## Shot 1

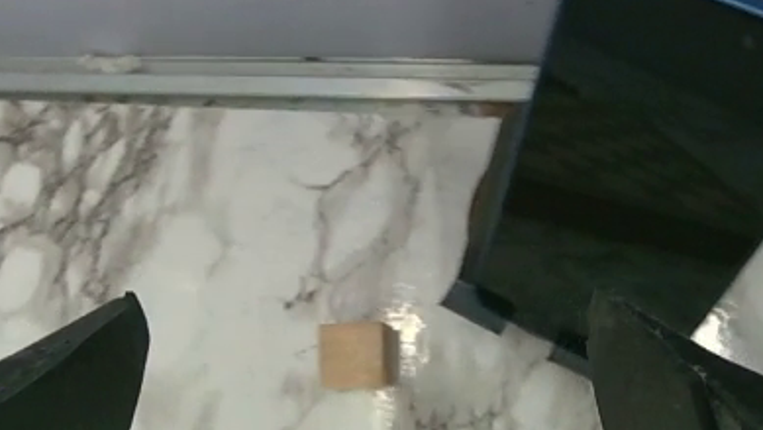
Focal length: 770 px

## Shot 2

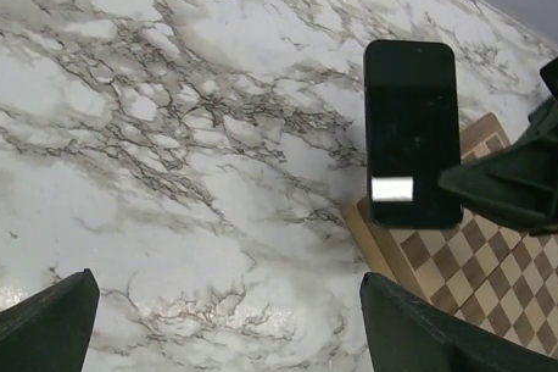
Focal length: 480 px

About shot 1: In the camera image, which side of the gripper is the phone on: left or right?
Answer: right
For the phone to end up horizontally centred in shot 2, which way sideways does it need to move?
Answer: left
